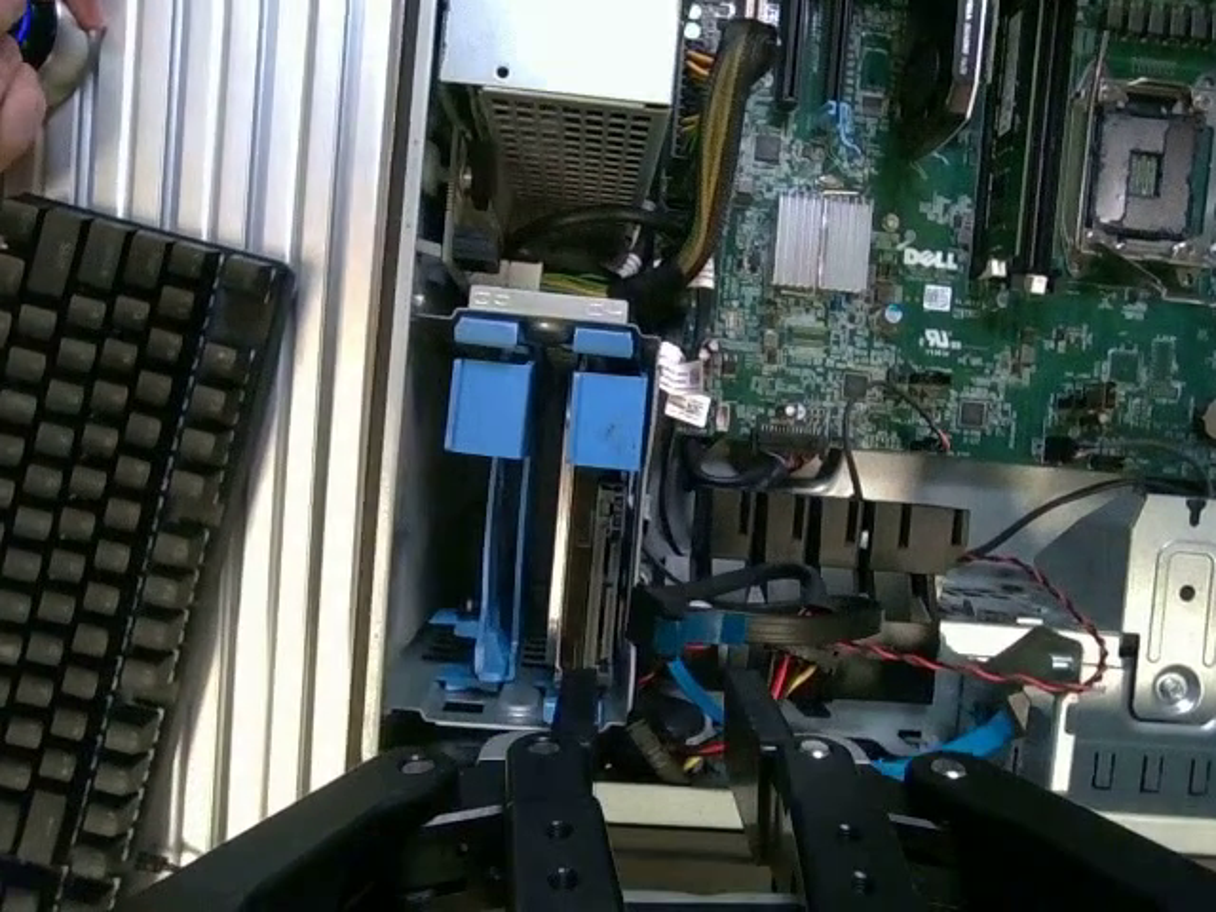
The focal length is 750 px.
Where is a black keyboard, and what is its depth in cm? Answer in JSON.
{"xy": [133, 572], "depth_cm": 33.6}
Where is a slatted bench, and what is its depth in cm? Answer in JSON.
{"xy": [287, 133], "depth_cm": 36.3}
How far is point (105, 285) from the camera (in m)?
0.33
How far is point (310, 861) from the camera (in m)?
0.08
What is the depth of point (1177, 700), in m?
0.28
